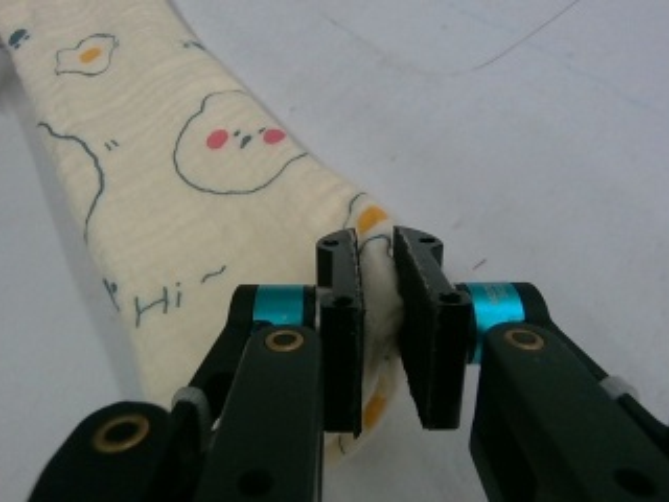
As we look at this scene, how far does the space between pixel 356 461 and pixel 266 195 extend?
74 millimetres

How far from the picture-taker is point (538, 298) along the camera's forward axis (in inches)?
3.11

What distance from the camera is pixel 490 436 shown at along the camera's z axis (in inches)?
2.66

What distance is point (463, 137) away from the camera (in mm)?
155

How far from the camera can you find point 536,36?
0.553ft

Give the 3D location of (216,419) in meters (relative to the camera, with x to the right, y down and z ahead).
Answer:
(-0.018, 0.025, 0.068)

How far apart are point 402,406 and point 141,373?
0.218 ft

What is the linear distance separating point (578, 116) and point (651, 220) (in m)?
0.04

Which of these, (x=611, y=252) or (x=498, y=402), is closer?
(x=498, y=402)

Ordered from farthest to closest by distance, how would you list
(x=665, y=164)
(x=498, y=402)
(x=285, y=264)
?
(x=665, y=164), (x=285, y=264), (x=498, y=402)

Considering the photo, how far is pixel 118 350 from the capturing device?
148 mm

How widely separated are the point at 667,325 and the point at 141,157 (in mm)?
167

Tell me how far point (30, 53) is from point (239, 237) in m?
0.17

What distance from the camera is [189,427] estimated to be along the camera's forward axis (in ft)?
0.19

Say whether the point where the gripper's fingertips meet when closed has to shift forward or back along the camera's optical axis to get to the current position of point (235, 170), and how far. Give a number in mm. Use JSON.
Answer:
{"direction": "forward", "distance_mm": 25}

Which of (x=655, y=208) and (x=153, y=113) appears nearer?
(x=655, y=208)

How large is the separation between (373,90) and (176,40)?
0.298 ft

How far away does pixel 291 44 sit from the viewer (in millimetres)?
199

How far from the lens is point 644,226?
127 mm

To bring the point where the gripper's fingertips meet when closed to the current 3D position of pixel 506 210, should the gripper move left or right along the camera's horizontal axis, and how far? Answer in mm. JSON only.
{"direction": "right", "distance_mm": 45}

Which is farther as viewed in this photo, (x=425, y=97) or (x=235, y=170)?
(x=425, y=97)

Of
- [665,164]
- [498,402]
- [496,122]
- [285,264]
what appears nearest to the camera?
[498,402]

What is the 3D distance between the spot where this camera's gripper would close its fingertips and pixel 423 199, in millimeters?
47

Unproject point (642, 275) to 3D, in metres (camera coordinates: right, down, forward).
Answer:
(0.082, 0.006, 0.121)

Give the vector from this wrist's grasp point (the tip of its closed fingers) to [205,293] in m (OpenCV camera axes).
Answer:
(-0.039, 0.004, 0.001)

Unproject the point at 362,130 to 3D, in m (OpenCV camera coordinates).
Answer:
(0.010, -0.044, 0.167)

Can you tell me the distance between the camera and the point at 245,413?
0.176 feet
